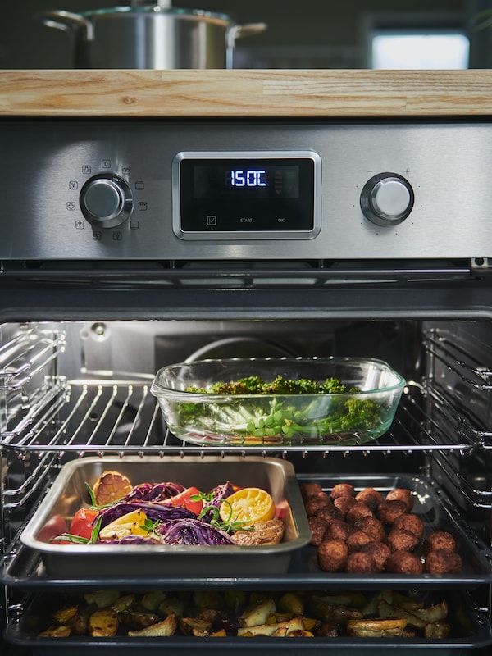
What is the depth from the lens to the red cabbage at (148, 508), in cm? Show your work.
Edges: (101, 523), (194, 514)
True span parallel to the image plane ≈ 15.3 cm
Span in pixels = √((194 − 101)² + (523 − 514)²) = 93 px
Focal length ≈ 720 px
Distance from the camera = focal length × true span / span in pixels = 720 × 15.3 / 93 = 118.5 cm
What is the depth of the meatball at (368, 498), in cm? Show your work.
Edges: (358, 492), (380, 504)
True span parallel to the image plane ≈ 4.5 cm
Span in pixels = √((380 − 358)² + (504 − 492)²) = 25 px
Distance from the camera = focal length × true span / span in pixels = 720 × 4.5 / 25 = 129.6 cm
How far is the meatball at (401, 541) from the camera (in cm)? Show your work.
Edges: (387, 540), (419, 540)
True span parallel to the image plane ≈ 5.1 cm
Span in pixels = 419 − 387 = 32 px
Distance from the camera = focal length × true span / span in pixels = 720 × 5.1 / 32 = 114.7 cm
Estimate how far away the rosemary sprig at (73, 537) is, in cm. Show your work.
Edges: (53, 541), (101, 519)
True span parallel to the image plane ≈ 8.4 cm
Span in pixels = √((101 − 53)² + (541 − 519)²) = 53 px
Distance from the camera = focal length × true span / span in pixels = 720 × 8.4 / 53 = 114.1 cm
